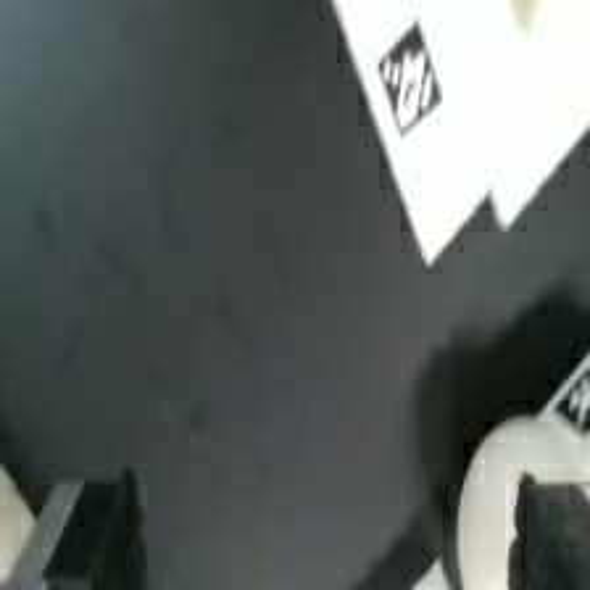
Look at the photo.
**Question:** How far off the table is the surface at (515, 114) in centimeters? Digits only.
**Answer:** 7

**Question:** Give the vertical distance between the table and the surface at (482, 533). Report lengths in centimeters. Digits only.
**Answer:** 4

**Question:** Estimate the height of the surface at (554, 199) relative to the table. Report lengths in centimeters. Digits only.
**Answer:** 0

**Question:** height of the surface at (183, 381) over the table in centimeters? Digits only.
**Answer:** 0

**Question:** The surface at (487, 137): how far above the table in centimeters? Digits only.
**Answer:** 6

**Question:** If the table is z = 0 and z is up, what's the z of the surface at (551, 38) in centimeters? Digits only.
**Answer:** 7

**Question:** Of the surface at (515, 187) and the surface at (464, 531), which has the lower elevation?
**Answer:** surface at (464, 531)

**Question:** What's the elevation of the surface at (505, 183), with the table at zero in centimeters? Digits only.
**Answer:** 7

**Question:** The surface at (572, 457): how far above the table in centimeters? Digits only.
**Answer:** 4

